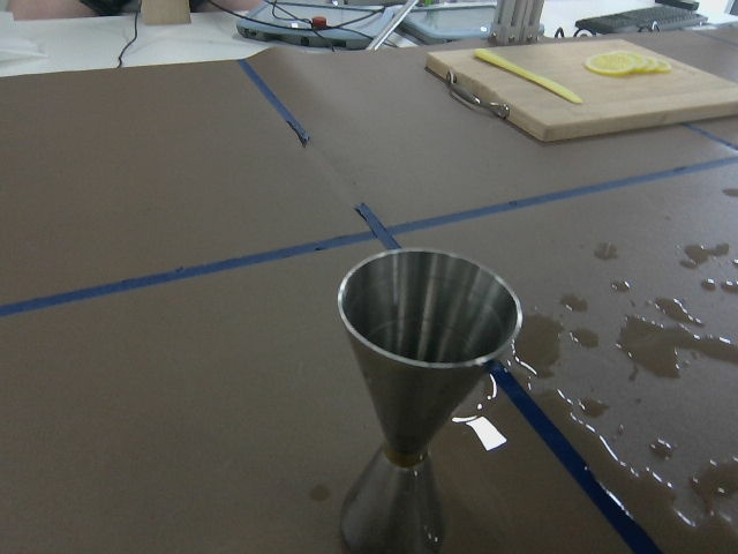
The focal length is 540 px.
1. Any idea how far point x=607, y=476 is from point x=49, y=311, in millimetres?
Roughly 295 millimetres.
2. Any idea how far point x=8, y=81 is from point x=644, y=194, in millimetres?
Roughly 624 millimetres.
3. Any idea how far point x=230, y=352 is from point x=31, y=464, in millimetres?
Roughly 97 millimetres.
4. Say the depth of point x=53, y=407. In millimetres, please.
Roughly 246 millimetres.
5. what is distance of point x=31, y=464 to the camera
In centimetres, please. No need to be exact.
Roughly 22 centimetres.
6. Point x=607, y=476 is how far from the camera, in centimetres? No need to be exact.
Roughly 23 centimetres.
